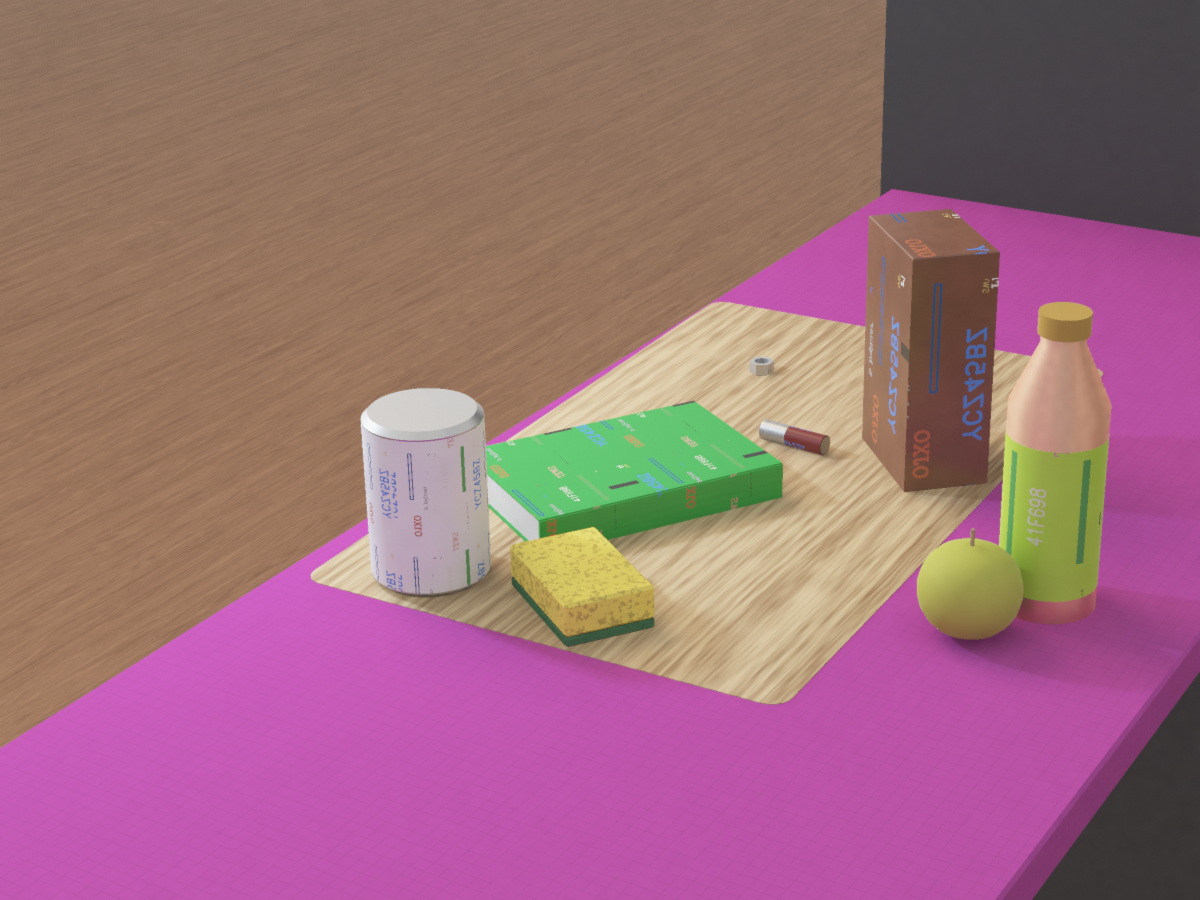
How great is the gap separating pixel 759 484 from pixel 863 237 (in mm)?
549

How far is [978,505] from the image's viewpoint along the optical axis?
4.741ft

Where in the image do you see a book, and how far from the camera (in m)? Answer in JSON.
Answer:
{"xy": [628, 474], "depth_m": 1.440}

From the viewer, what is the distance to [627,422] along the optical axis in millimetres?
1517

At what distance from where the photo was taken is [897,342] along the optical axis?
144.4cm

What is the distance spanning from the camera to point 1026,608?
4.260 ft

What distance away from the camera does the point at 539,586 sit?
4.285 ft

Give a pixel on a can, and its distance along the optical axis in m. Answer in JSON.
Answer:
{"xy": [426, 491], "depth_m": 1.310}

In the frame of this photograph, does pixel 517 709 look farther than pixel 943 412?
No

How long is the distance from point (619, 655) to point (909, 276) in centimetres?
32.3

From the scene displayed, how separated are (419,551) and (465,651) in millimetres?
77

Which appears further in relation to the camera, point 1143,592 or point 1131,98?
point 1131,98

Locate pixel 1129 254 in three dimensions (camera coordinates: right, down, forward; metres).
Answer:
(0.451, -0.166, 1.885)

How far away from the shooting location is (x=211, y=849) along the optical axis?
1105 millimetres

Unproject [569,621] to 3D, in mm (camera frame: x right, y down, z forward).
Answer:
(-18, 99, 1276)

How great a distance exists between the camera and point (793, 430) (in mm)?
1527

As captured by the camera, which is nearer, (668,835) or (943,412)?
(668,835)

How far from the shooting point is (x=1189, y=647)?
1271 millimetres

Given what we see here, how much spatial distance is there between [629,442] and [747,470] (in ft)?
0.296
